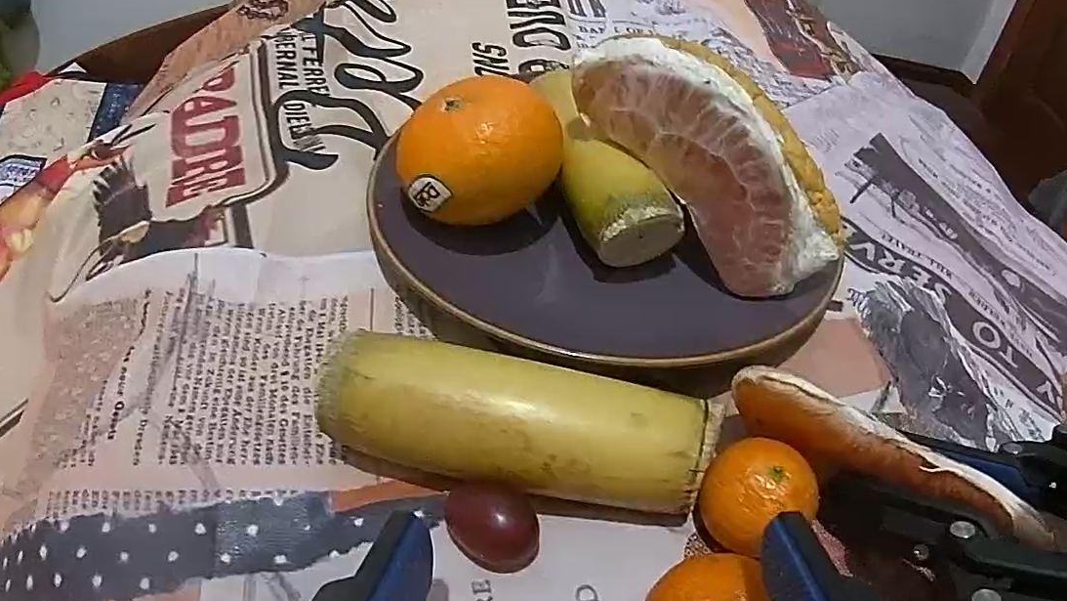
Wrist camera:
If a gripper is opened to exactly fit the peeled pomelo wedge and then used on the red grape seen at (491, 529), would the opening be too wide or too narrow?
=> too wide
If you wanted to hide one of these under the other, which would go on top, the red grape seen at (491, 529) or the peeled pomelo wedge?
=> the peeled pomelo wedge
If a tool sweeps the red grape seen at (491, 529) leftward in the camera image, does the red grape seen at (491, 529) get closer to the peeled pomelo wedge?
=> no
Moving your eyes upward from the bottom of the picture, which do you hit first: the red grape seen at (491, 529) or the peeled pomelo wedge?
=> the red grape
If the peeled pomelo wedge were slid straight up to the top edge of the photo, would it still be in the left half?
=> no
